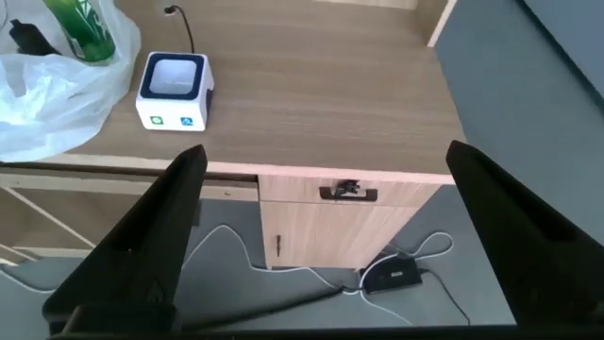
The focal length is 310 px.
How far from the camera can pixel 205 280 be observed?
3.405 feet

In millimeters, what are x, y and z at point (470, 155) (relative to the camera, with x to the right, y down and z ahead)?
(57, -5, 106)

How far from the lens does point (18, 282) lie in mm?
1001

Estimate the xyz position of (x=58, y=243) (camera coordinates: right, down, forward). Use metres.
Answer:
(-0.782, 0.236, 0.986)

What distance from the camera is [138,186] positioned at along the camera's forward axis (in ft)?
1.823

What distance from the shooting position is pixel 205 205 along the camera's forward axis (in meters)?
1.158

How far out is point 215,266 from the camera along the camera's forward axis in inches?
41.71

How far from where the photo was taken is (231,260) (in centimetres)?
107.3

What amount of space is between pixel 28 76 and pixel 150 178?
0.222m

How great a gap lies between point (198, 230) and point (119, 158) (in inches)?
27.95

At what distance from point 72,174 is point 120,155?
162 millimetres

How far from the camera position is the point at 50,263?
1.035 metres

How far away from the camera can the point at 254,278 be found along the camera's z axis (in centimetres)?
105.5

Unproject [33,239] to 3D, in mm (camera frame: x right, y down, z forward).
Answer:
(-864, 224, 986)

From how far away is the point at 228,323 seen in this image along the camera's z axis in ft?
3.286
